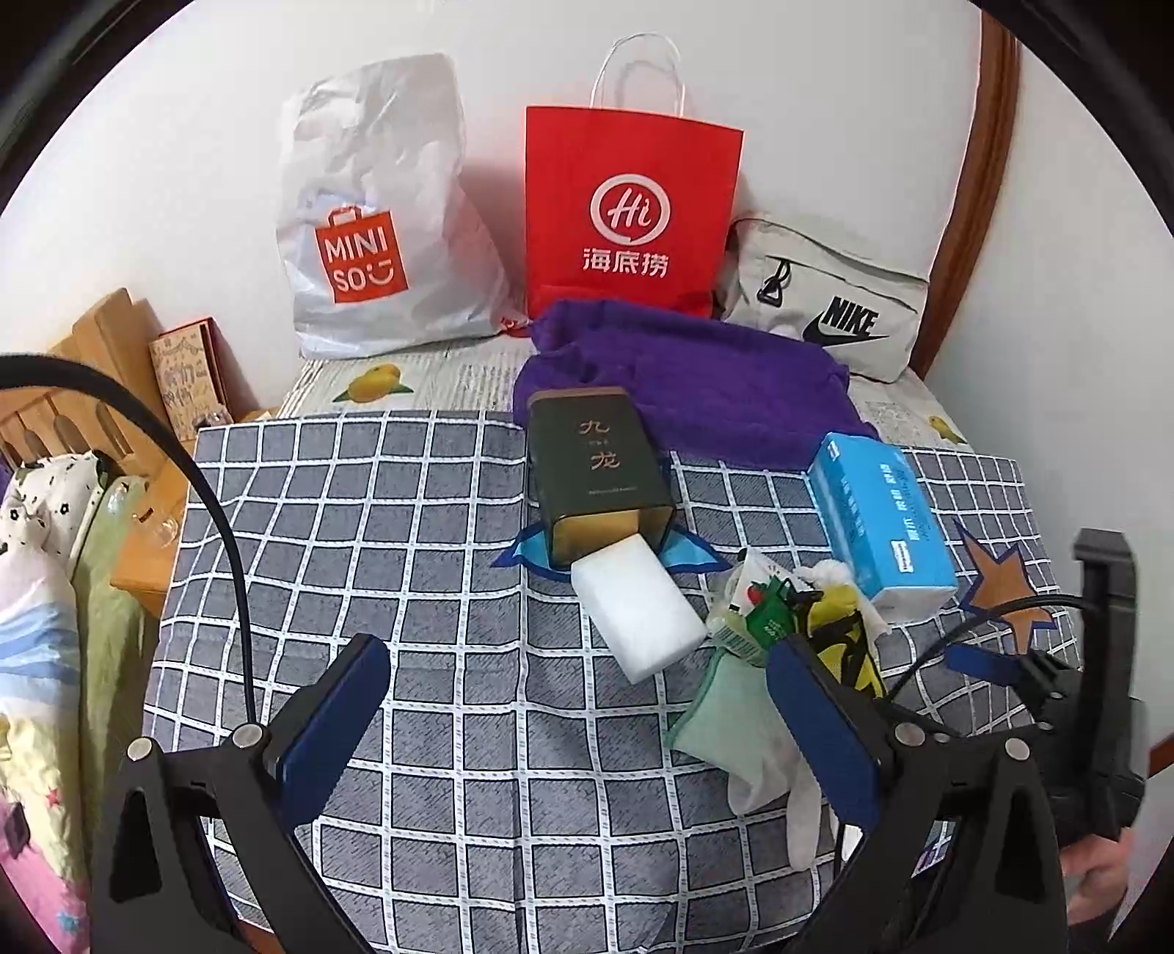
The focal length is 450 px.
Could you tell me whether the white sponge block would fit into a gap 0.022 meters wide?
no
Which has the larger depth value, the white sponge block or the purple towel seen at 739,395?
That would be the purple towel.
